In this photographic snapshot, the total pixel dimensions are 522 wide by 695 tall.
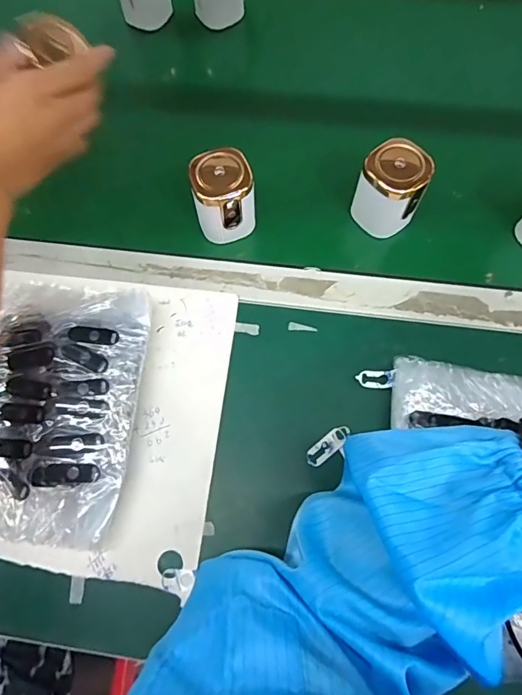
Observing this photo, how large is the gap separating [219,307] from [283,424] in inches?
4.89

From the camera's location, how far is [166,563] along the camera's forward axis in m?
0.366

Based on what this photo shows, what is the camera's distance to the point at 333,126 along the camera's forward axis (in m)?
0.492

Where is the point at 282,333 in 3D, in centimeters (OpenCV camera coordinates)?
(1.9, -1.3, 43.2)

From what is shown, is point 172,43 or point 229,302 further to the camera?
point 172,43

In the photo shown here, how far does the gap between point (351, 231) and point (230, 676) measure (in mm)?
414

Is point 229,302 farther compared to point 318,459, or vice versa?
point 229,302

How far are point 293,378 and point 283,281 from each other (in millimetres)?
97

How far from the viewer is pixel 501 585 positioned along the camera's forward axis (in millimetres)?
253

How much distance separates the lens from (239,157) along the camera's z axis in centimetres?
41.2

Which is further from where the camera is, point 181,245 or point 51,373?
point 181,245

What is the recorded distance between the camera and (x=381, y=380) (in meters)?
0.402

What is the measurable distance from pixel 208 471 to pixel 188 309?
149 millimetres

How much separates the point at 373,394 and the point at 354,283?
0.112m

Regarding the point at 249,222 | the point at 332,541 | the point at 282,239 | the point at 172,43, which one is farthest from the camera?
the point at 172,43

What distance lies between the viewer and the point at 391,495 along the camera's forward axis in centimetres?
26.2

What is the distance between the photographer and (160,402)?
41.2 cm

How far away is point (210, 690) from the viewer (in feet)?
0.744

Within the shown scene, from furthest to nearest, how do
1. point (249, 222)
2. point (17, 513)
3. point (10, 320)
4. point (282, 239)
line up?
point (282, 239), point (249, 222), point (10, 320), point (17, 513)

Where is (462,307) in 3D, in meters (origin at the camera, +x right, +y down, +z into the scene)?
(0.186, -0.037, 0.437)

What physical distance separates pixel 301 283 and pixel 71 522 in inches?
11.12

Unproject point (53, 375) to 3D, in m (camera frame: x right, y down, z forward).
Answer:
(-0.167, 0.022, 0.372)

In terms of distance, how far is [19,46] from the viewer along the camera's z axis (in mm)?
370
